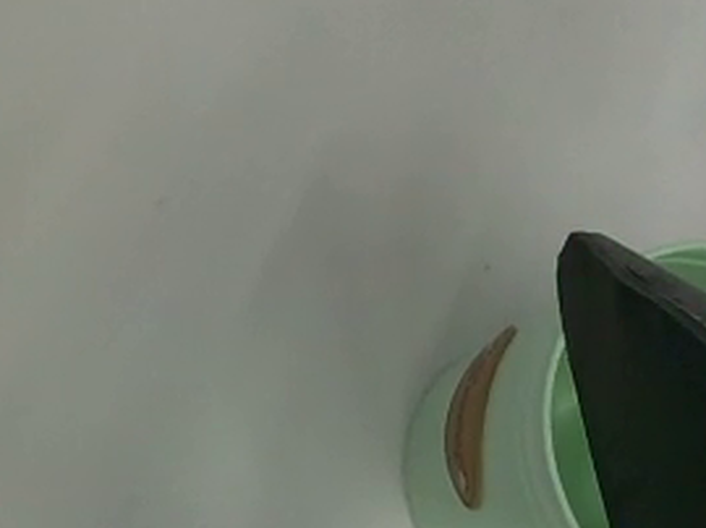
- real distance the point at 451,213 to the point at 445,314: 0.044 meters.
- proximity winner the point at 579,254 vs the point at 74,168: The point at 579,254.
- estimated depth of the point at 634,116: 0.466 meters.
- the point at 100,333–the point at 220,241 distance: 0.060 meters.
- distance from camera to the point at 220,241: 0.418 meters.
